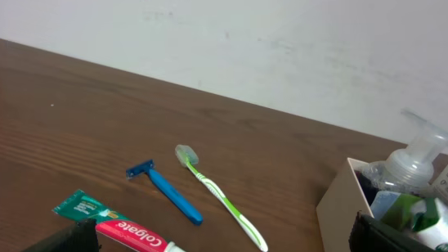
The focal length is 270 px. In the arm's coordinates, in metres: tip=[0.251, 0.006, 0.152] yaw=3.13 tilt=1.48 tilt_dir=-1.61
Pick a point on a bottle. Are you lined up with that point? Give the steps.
Bottle: at (400, 175)
Going straight down, the gripper lands: below the picture
Error right in the picture ≈ 0.207 m
Error up in the picture ≈ 0.149 m
Picture right, in the arm's axes = (cos(yaw), sin(yaw)) = (cos(3.13), sin(3.13)) = (-1.000, 0.012)
Picture up, in the arm's axes = (-sin(yaw), cos(yaw)) = (-0.012, -1.000)
Move = error right · picture right + error up · picture up = 0.207 · (-1.000, 0.012) + 0.149 · (-0.012, -1.000) = (-0.209, -0.147) m
Target = tip + move = (0.251, 0.006) + (-0.209, -0.147) = (0.042, -0.141) m
Distance to move = √((-0.209)² + (-0.147)²) = 0.256 m
Lined up (within 0.02 m)? 0.256 ≥ 0.02, so no
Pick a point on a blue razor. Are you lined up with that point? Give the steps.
Blue razor: at (145, 168)
Going straight down, the gripper lands: below the picture
Error right in the picture ≈ -0.056 m
Error up in the picture ≈ 0.207 m
Picture right, in the arm's axes = (cos(yaw), sin(yaw)) = (cos(3.13), sin(3.13)) = (-1.000, 0.012)
Picture up, in the arm's axes = (-sin(yaw), cos(yaw)) = (-0.012, -1.000)
Move = error right · picture right + error up · picture up = -0.056 · (-1.000, 0.012) + 0.207 · (-0.012, -1.000) = (0.054, -0.208) m
Target = tip + move = (0.251, 0.006) + (0.054, -0.208) = (0.305, -0.202) m
Distance to move = √(0.054² + (-0.208)²) = 0.215 m
Lined up (within 0.02 m)? 0.215 ≥ 0.02, so no
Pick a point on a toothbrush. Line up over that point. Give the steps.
Toothbrush: at (187, 156)
Going straight down, the gripper lands: below the picture
Error right in the picture ≈ -0.007 m
Error up in the picture ≈ 0.243 m
Picture right, in the arm's axes = (cos(yaw), sin(yaw)) = (cos(3.13), sin(3.13)) = (-1.000, 0.012)
Picture up, in the arm's axes = (-sin(yaw), cos(yaw)) = (-0.012, -1.000)
Move = error right · picture right + error up · picture up = -0.007 · (-1.000, 0.012) + 0.243 · (-0.012, -1.000) = (0.004, -0.243) m
Target = tip + move = (0.251, 0.006) + (0.004, -0.243) = (0.255, -0.237) m
Distance to move = √(0.004² + (-0.243)²) = 0.243 m
Already lined up (within 0.02 m)? 0.243 ≥ 0.02, so no
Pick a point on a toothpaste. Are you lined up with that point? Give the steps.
Toothpaste: at (80, 208)
Going straight down, the gripper lands: below the picture
Error right in the picture ≈ -0.104 m
Error up in the picture ≈ 0.127 m
Picture right, in the arm's axes = (cos(yaw), sin(yaw)) = (cos(3.13), sin(3.13)) = (-1.000, 0.012)
Picture up, in the arm's axes = (-sin(yaw), cos(yaw)) = (-0.012, -1.000)
Move = error right · picture right + error up · picture up = -0.104 · (-1.000, 0.012) + 0.127 · (-0.012, -1.000) = (0.102, -0.128) m
Target = tip + move = (0.251, 0.006) + (0.102, -0.128) = (0.353, -0.122) m
Distance to move = √(0.102² + (-0.128)²) = 0.164 m
Lined up (within 0.02 m)? 0.164 ≥ 0.02, so no
